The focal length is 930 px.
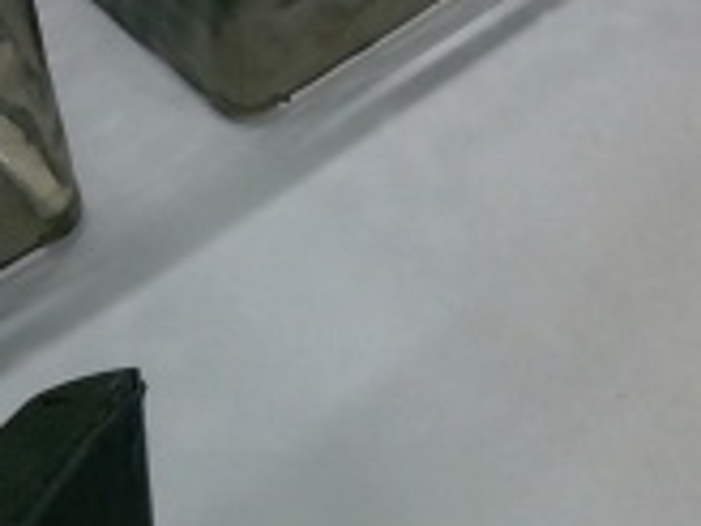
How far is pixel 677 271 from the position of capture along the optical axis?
0.778 feet

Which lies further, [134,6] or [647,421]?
[134,6]

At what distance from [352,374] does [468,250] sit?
0.153 ft

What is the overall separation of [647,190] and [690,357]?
0.051 meters

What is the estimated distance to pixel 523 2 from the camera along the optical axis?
0.290 meters

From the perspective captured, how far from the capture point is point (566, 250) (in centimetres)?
23.8

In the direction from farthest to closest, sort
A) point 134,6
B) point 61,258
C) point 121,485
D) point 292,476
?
point 134,6 → point 61,258 → point 292,476 → point 121,485

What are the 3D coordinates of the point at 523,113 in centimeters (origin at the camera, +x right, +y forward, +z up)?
(4.9, 26.4, 4.1)

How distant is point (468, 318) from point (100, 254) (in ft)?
0.295

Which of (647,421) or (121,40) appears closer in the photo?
(647,421)

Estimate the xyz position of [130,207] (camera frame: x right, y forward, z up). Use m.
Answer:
(-0.054, 0.236, 0.013)

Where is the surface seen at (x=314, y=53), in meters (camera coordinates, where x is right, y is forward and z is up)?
(-0.009, 0.252, 0.054)

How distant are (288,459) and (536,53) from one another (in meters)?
0.146

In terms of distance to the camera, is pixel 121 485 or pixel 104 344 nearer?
pixel 121 485

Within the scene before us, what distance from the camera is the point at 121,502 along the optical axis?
8.8 centimetres

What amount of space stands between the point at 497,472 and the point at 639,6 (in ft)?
0.542

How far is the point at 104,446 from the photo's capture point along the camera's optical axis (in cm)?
8.5

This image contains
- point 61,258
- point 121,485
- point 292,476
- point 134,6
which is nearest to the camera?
point 121,485

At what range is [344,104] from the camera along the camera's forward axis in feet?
0.854

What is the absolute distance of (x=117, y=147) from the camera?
0.808 ft

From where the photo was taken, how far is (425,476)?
0.659 feet

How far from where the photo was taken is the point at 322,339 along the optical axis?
219 mm
